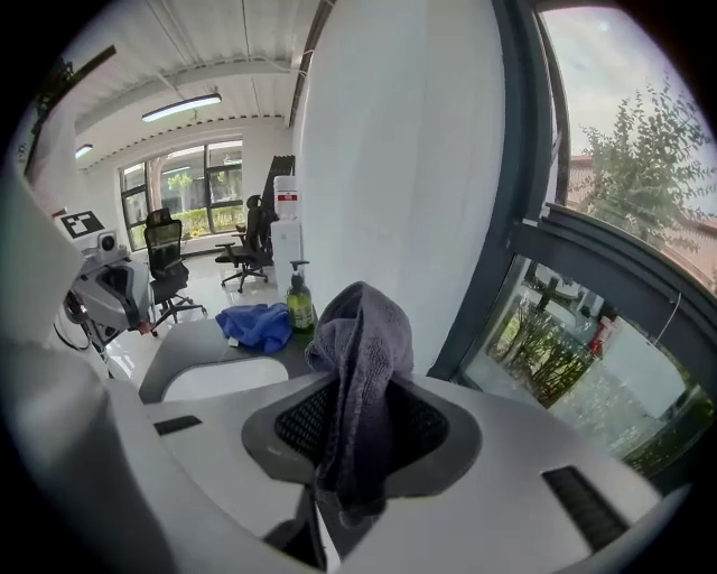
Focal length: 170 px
- Please tell me whether pixel (250, 349) or pixel (379, 206) is farther from the camera. Return JSON.
- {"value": "pixel (250, 349)"}
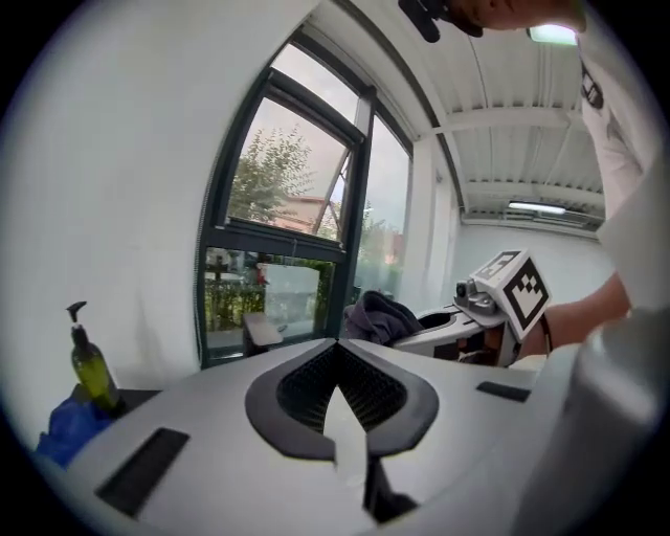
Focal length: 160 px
- Please tell me whether pixel (473, 249) or pixel (453, 185) is farther from the camera. Return JSON.
- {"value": "pixel (473, 249)"}
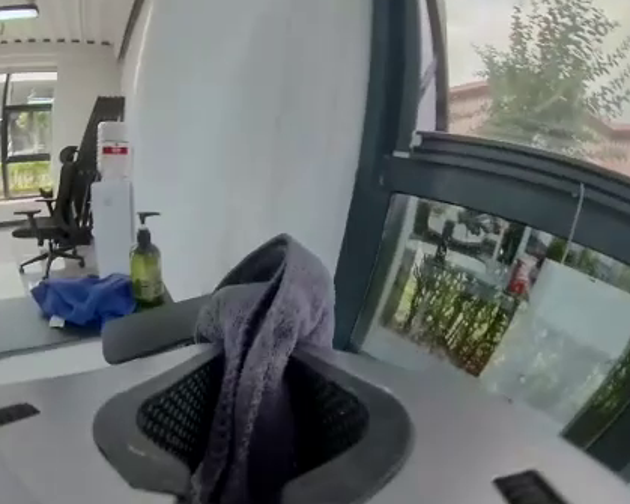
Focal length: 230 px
- Please tell me whether pixel (251, 191) or pixel (63, 127) is farther from the camera. Return JSON.
- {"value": "pixel (63, 127)"}
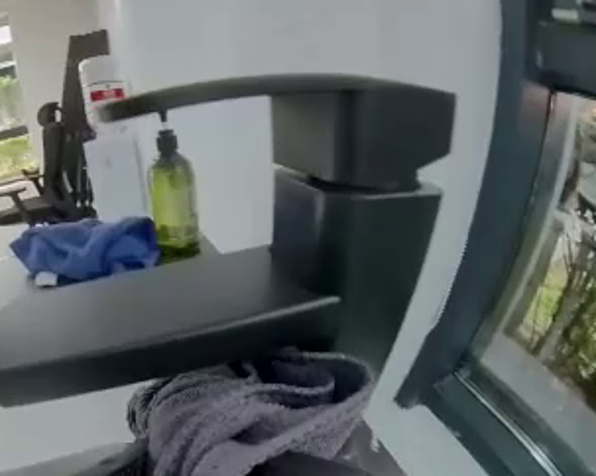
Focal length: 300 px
- Please tell me whether pixel (223, 319) or pixel (252, 34) is farther from the camera. Return JSON.
- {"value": "pixel (252, 34)"}
